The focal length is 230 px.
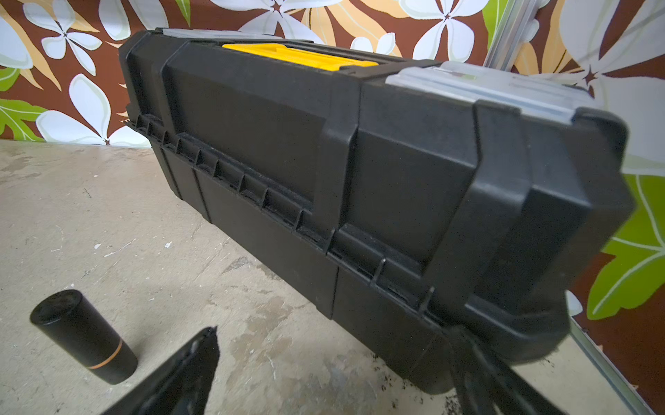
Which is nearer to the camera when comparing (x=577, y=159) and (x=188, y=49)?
(x=577, y=159)

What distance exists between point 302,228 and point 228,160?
3.42 inches

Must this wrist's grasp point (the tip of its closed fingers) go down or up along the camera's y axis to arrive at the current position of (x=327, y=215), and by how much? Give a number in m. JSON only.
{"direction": "up", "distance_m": 0.046}

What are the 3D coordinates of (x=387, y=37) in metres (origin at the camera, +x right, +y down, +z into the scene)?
(0.095, -0.268, 0.395)

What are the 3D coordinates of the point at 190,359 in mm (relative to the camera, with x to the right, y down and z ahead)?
(-47, 48, 78)

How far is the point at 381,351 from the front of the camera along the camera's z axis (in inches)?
7.07

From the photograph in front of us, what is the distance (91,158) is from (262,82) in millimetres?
439

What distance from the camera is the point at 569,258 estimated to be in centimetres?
8.4

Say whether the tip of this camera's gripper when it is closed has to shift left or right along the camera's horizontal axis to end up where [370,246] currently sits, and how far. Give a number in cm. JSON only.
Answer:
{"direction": "right", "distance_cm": 2.1}

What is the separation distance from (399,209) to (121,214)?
0.35m

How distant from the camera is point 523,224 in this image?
8.2 centimetres

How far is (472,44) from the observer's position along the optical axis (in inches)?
15.95

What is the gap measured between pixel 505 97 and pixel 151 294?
11.73 inches

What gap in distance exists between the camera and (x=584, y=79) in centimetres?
28.4

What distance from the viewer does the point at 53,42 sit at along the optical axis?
0.38m

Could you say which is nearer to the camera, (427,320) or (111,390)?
(427,320)

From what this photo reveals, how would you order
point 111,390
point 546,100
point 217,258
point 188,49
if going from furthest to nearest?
point 217,258 > point 188,49 > point 111,390 > point 546,100

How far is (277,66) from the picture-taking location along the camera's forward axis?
147 millimetres

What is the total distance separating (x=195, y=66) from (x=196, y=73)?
10 millimetres

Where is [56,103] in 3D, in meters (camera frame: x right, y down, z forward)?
(-0.510, -0.178, 0.432)

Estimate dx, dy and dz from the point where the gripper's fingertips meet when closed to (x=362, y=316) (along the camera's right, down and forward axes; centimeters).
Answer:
(2.2, 2.4, 7.5)

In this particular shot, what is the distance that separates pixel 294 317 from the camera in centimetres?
21.2

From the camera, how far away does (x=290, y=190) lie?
15.9 cm

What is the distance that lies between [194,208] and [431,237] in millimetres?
304

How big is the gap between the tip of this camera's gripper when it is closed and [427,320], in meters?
0.05

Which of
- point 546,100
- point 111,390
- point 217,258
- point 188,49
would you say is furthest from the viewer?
point 217,258

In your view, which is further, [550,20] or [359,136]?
[550,20]
